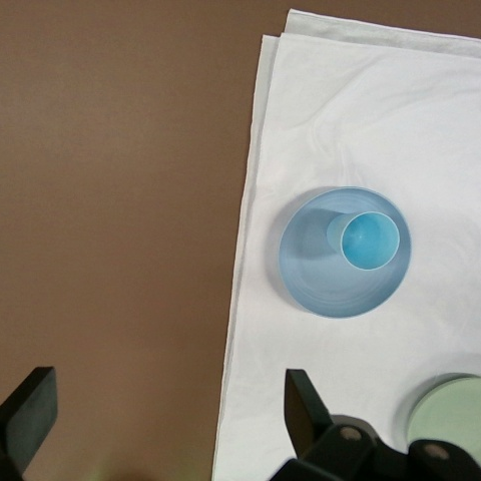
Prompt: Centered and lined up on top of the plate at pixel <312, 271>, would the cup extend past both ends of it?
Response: no

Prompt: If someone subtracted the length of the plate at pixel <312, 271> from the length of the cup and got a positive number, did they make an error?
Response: yes

